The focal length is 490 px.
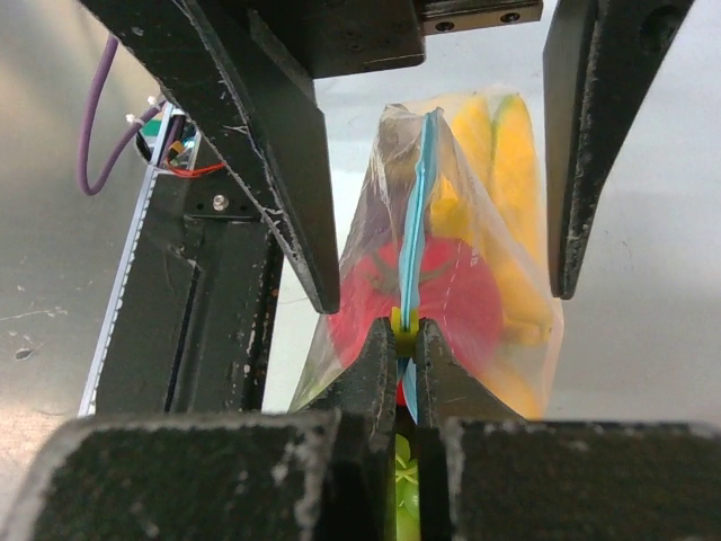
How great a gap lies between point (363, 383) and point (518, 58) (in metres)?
0.516

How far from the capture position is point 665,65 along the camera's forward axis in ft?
1.606

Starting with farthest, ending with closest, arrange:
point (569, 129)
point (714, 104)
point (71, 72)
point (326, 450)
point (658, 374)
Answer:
point (71, 72) > point (714, 104) > point (658, 374) > point (569, 129) > point (326, 450)

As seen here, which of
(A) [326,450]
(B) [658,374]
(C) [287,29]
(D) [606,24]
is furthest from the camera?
(B) [658,374]

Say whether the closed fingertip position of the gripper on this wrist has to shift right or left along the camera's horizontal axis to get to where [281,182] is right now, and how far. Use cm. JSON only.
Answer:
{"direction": "left", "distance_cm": 3.5}

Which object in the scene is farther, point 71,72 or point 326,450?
point 71,72

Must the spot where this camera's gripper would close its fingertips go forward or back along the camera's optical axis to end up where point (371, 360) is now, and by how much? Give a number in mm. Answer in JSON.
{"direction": "back", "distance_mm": 42}

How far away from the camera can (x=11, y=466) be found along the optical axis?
1.286 feet

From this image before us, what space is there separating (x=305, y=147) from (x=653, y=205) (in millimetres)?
406

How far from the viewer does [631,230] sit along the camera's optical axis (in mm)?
421

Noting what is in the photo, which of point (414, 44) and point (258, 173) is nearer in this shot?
point (258, 173)

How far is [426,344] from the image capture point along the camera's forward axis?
0.381 ft

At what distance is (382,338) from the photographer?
4.80 inches

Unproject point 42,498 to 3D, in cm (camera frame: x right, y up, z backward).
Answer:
(-2.1, -1.5, -3.5)

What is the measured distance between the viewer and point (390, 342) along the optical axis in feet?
0.394

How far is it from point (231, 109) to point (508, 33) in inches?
19.92

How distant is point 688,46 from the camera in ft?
1.630

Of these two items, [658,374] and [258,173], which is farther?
[658,374]

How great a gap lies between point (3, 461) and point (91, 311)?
4.91 inches

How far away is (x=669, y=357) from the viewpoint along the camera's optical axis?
1.232 ft

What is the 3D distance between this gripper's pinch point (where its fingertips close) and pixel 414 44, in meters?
0.088

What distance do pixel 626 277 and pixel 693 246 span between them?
0.074 meters

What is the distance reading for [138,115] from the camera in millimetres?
515

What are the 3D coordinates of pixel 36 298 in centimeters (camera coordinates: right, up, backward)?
(-27.7, -2.4, -44.4)

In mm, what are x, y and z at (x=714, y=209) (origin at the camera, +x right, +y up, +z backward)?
(333, 58, -421)

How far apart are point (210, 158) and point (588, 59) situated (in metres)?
0.433

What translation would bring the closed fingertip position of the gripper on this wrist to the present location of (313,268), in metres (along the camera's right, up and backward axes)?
(-0.029, 0.018, 0.003)
